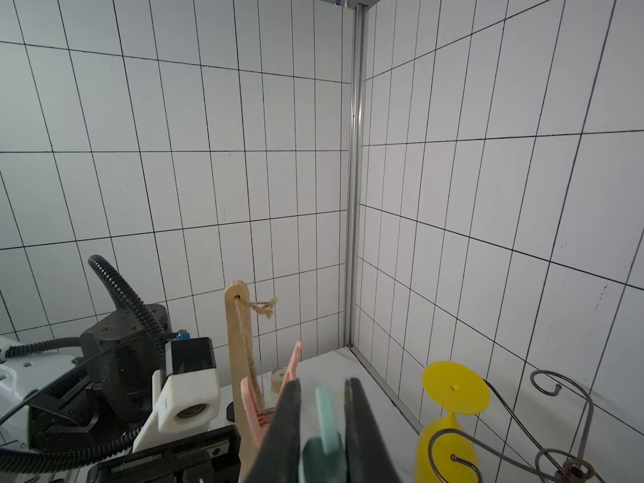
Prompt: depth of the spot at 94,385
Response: approx. 27.4 cm

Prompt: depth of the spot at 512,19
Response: approx. 39.8 cm

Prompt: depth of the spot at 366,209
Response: approx. 80.9 cm

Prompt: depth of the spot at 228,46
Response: approx. 60.9 cm

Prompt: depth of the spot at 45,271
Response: approx. 56.5 cm

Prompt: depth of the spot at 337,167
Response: approx. 80.5 cm

